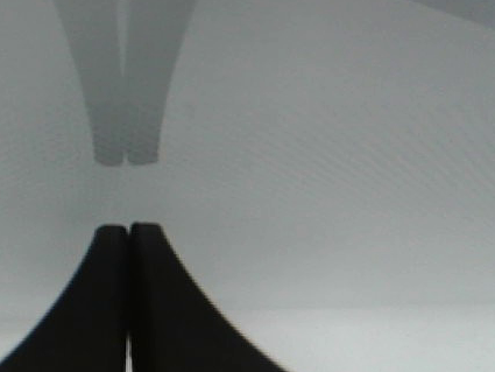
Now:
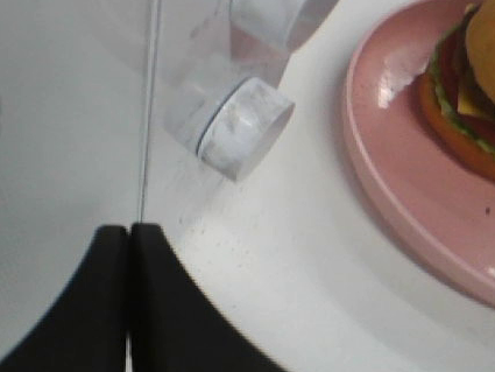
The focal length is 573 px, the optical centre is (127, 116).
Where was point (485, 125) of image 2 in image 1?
out of view
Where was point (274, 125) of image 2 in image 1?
out of view
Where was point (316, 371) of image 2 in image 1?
out of view
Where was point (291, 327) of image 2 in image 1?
out of view
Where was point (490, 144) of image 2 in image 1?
out of view
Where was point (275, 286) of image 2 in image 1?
out of view
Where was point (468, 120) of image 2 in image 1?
out of view
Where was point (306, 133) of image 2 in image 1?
out of view
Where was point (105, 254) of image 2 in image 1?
on the gripper
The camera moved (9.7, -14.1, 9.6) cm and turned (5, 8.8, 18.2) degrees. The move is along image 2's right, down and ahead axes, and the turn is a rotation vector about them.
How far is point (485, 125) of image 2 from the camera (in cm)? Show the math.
Same point in image 1: out of view, so can't triangulate
Depth ≈ 30.9 cm
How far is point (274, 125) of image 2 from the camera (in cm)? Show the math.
Same point in image 1: out of view, so can't triangulate
Depth ≈ 22.3 cm
